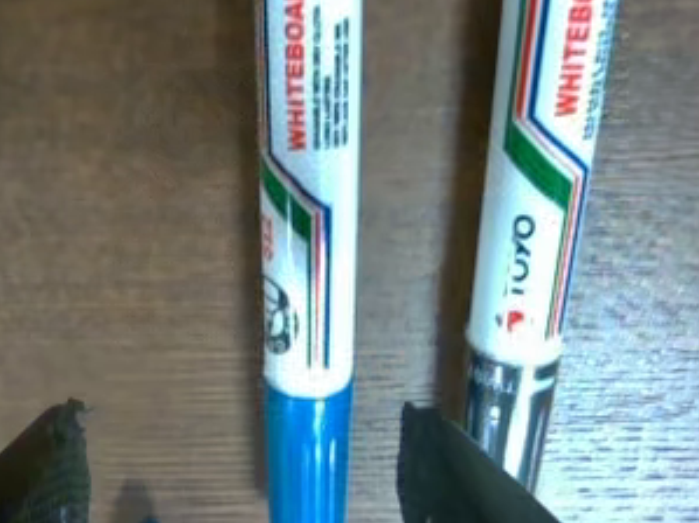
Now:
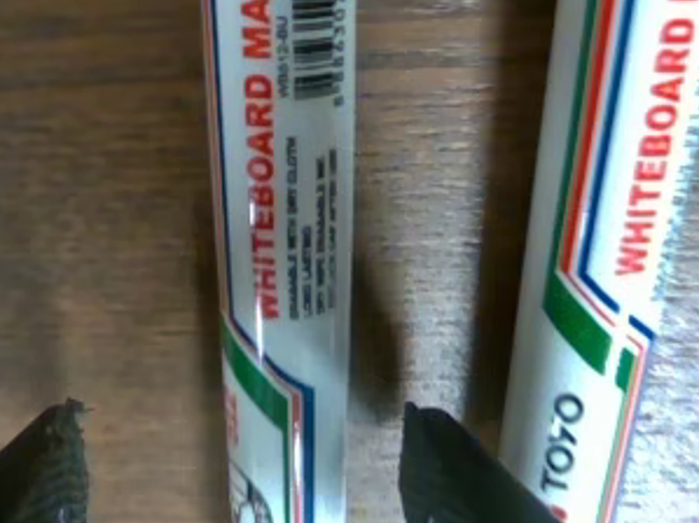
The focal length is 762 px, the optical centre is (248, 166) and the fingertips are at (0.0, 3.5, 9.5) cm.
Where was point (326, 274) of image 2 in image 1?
[341, 115]
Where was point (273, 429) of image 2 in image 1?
[300, 241]
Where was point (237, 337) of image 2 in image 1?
[272, 166]
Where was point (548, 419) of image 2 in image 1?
[509, 237]
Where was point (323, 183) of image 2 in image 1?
[339, 43]
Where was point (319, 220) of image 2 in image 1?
[336, 73]
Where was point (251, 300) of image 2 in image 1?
[284, 134]
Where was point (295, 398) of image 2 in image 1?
[317, 215]
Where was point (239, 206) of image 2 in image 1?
[277, 60]
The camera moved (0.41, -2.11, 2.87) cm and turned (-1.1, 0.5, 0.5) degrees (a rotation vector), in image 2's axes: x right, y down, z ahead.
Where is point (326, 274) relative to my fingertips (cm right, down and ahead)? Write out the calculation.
In image 1: (341, 115)
Lens distortion: small
Without the rotation = (341, 115) rotated by (1.1, -0.5, -0.5) degrees = (334, 100)
Shift in y = 100 - 274 = -174 px
Pixels from centre = 100 - 166 = -66 px
Depth = (focal length * move down - pixels from centre * move ahead) / shift = (762 * (-2.11) - (-66) * 2.87) / (-174) = (-1607.82 - (-189.42)) / (-174) = -1418.4 / (-174) = 8.2 cm
Right of the camera = (x - centre x) * depth / focal length = (326 - 248) * 8.2 / 762 = 0.8 cm
Down from the camera = (y - centre y) * depth / focal length = (274 - 166) * 8.2 / 762 = 1.2 cm
From the fingertips = (right, down, depth) - fingertips = (0.8, 1.2, 8.2) - (0.0, 3.5, 9.5) = (0.8, -2.3, -1.3) cm
Is that point where the fingertips would close? no
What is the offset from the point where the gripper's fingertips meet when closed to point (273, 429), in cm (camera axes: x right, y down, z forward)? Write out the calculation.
In image 1: (300, 241)
Lens distortion: small
Without the rotation = (300, 241) rotated by (1.1, -0.5, -0.5) degrees = (294, 226)
Shift in y = 226 - 429 = -203 px
Pixels from centre = 226 - 166 = 60 px
Depth = (focal length * move down - pixels from centre * move ahead) / shift = (762 * (-2.11) - 60 * 2.87) / (-203) = (-1607.82 - 172.2) / (-203) = -1780.02 / (-203) = 8.8 cm
Right of the camera = (x - centre x) * depth / focal length = (273 - 248) * 8.8 / 762 = 0.3 cm
Down from the camera = (y - centre y) * depth / focal length = (429 - 166) * 8.8 / 762 = 3.0 cm
From the fingertips = (right, down, depth) - fingertips = (0.3, 3.0, 8.8) - (0.0, 3.5, 9.5) = (0.3, -0.5, -0.7) cm
Is that point where the fingertips would close? yes
